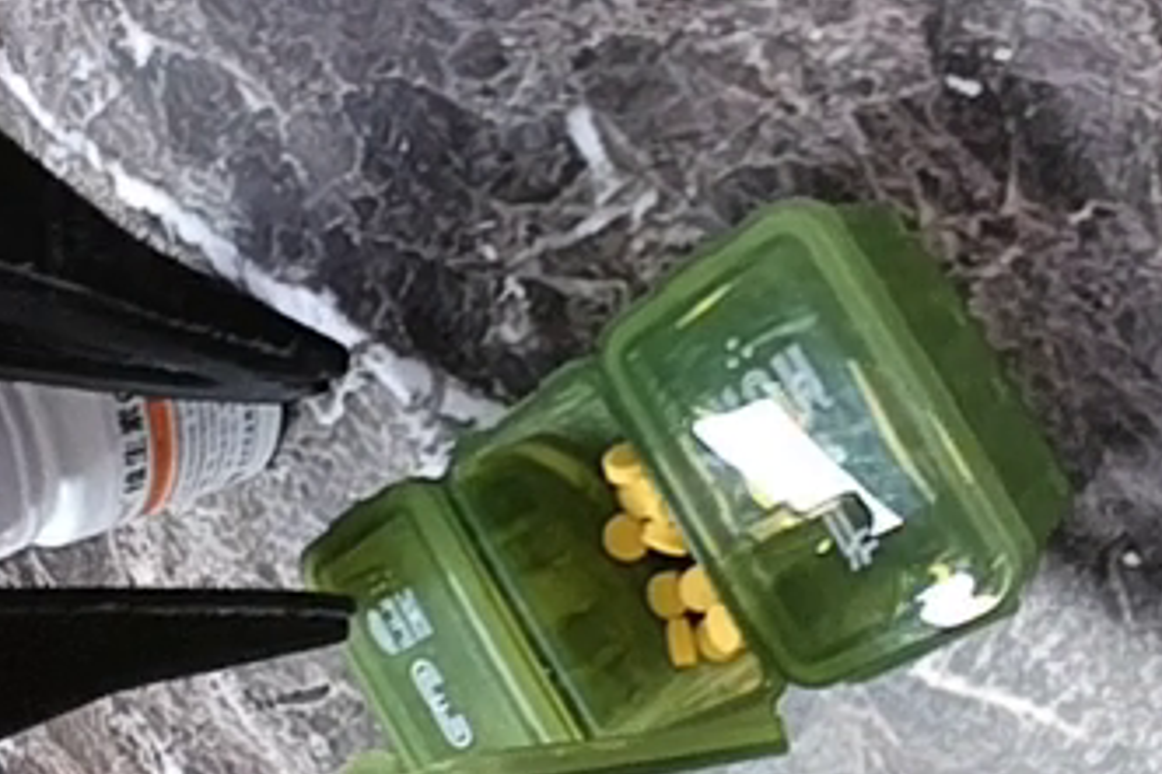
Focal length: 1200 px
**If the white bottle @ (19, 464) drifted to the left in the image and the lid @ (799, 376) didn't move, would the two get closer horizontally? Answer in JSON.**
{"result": "no"}

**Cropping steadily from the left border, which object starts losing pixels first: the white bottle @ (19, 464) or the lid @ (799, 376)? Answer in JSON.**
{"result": "the white bottle"}

